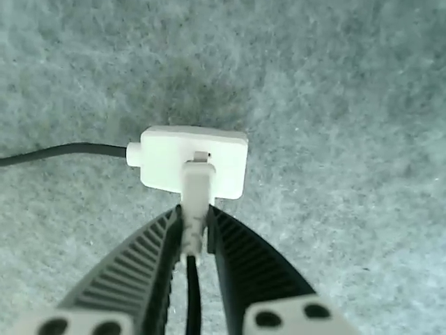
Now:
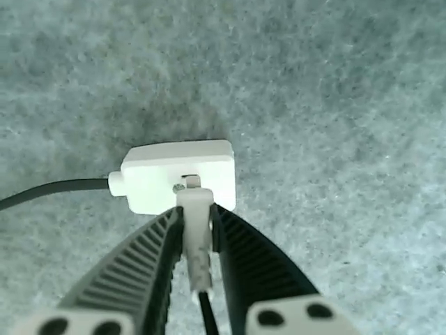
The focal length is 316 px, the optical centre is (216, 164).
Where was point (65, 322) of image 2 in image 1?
on the gripper
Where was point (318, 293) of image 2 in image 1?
on the gripper
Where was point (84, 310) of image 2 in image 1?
on the gripper
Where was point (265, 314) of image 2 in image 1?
on the gripper
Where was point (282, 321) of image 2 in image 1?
on the gripper
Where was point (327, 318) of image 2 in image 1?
on the gripper
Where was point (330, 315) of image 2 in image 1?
on the gripper
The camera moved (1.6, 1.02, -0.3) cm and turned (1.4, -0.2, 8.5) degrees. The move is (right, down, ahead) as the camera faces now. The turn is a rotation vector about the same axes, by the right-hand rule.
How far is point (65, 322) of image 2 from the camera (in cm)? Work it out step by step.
Match in image 1: it moves with the camera, so can't triangulate
Depth by eye ~ 7.3 cm
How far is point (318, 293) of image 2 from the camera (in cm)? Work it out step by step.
Match in image 1: it moves with the camera, so can't triangulate
Depth by eye ~ 8.4 cm
